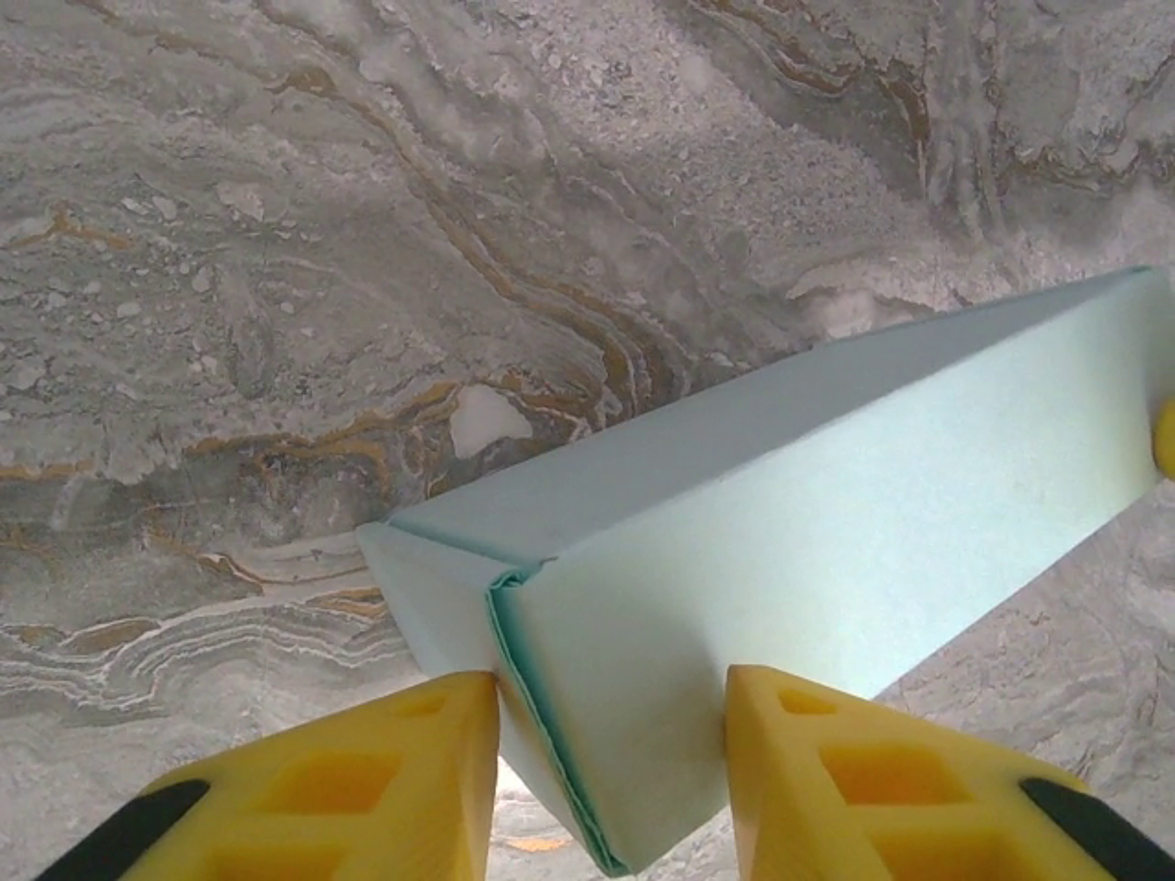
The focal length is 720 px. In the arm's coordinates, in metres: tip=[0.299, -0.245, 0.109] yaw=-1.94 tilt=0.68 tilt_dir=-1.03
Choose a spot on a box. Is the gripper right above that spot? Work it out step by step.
Box: pixel (827, 496)
Spot straight below the gripper: (606, 712)
Gap right in the image ≈ 0.034 m
Gap up in the image ≈ 0.027 m
Image right, in the arm's axes = (cos(yaw), sin(yaw)) = (cos(-1.94), sin(-1.94)) = (-0.361, -0.933)
Image up, in the arm's axes = (-sin(yaw), cos(yaw)) = (0.933, -0.361)
Move = gap right * image right + gap up * image up = 0.034 * (-0.361, -0.933) + 0.027 * (0.933, -0.361) = (0.013, -0.041) m
Goal = tip + move = (0.299, -0.245) + (0.013, -0.041) = (0.312, -0.286) m
Length of the move = sqrt(0.013^2 + (-0.041)^2) = 0.043 m
Lined up (within 0.02 m)? 0.043 >= 0.02, so no
